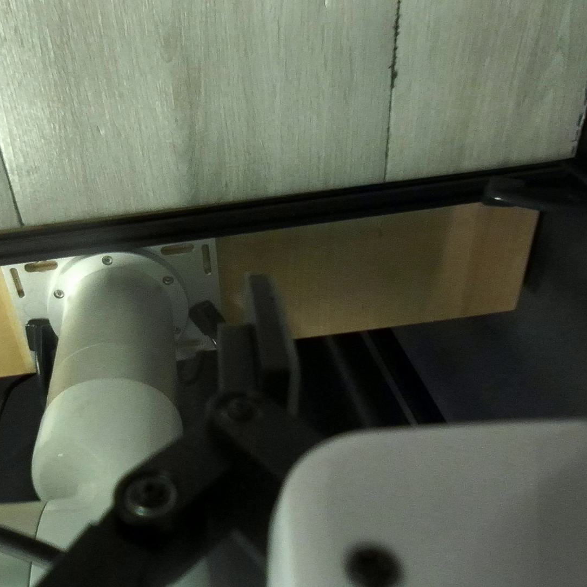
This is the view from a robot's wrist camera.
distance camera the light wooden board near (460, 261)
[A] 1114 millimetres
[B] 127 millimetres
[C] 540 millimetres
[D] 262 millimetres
C
